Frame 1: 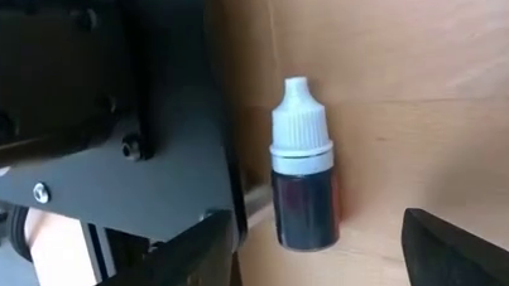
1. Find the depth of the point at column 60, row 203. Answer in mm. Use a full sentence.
In this image, the depth of the point at column 60, row 203 is roughly 179 mm.
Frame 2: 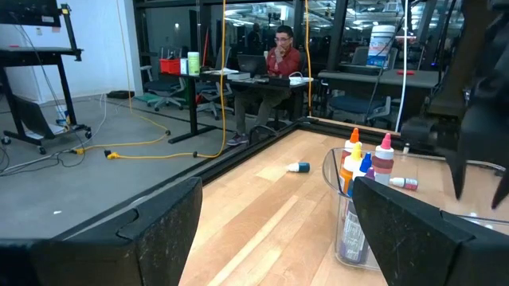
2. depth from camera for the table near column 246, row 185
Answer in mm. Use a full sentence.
The table near column 246, row 185 sits 489 mm from the camera.
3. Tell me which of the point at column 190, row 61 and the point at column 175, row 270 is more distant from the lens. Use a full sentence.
Comparing the point at column 190, row 61 with the point at column 175, row 270, the object at greater depth is the point at column 190, row 61.
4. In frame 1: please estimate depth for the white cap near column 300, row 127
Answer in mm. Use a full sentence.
The camera is separated from the white cap near column 300, row 127 by 113 mm.
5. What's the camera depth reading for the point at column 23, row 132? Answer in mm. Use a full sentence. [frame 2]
The z-distance from the camera to the point at column 23, row 132 is 2649 mm.
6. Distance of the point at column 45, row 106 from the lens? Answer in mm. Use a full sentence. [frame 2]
From the lens, the point at column 45, row 106 is about 3307 mm away.
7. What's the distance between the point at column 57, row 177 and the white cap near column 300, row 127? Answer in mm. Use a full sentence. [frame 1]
A string stretched from the point at column 57, row 177 to the white cap near column 300, row 127 would measure 114 mm.
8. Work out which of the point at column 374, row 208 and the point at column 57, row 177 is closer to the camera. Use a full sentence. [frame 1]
Between the point at column 374, row 208 and the point at column 57, row 177, the lens is nearest to the point at column 374, row 208.
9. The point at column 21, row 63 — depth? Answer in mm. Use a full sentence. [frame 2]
The point at column 21, row 63 is at a depth of 2354 mm.
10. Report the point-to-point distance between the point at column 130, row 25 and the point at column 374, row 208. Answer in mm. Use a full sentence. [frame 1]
As the crow flies, the point at column 130, row 25 to the point at column 374, row 208 is 90 mm.
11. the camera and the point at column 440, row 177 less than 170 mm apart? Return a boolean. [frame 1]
True
